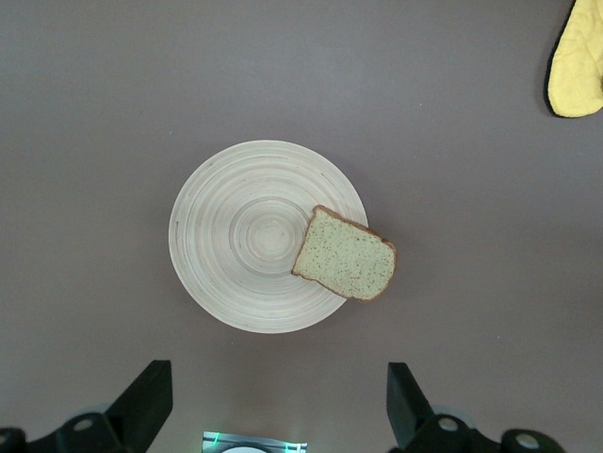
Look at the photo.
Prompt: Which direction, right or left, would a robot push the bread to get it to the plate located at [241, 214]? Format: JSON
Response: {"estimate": "left"}

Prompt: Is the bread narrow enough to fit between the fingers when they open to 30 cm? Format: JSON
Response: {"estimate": true}

